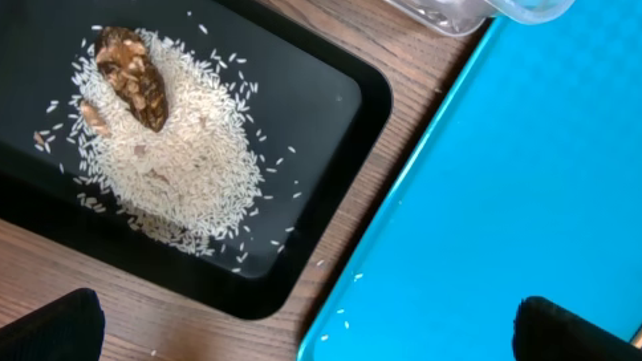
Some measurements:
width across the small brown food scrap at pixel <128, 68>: 3 centimeters.
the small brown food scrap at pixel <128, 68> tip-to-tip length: 7 centimeters.
